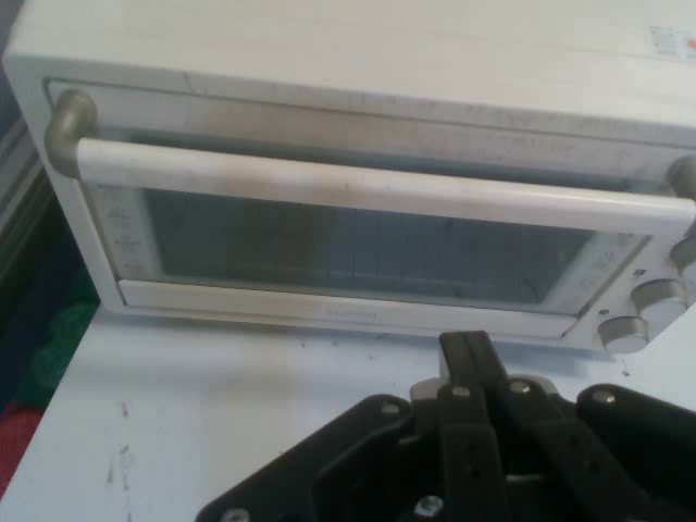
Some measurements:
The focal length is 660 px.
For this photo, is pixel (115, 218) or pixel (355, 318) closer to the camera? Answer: pixel (115, 218)
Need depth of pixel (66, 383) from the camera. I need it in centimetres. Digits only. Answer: 57
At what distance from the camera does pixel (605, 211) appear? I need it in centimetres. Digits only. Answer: 37
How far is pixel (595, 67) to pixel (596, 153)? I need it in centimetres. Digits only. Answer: 5
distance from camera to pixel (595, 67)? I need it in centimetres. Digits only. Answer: 40
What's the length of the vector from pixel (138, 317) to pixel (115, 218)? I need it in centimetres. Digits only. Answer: 17
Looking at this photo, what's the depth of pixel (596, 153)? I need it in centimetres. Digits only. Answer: 40
